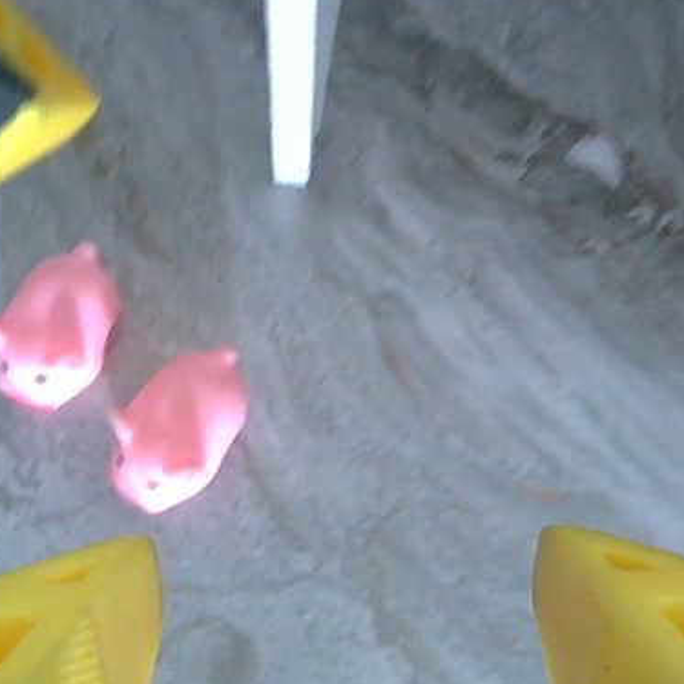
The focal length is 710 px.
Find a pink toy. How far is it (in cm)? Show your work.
Location: (51, 332)
Edge pixels: (20, 287), (97, 374)
Apparent span = √((97 - 20)² + (374 - 287)²) = 116 px
Real span ≈ 3.4 cm
Distance = focal length · real span / apparent span = 710 · 3.4 / 116 = 20.8 cm
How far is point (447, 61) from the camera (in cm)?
27.7
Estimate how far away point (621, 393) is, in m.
0.235
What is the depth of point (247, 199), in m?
0.250
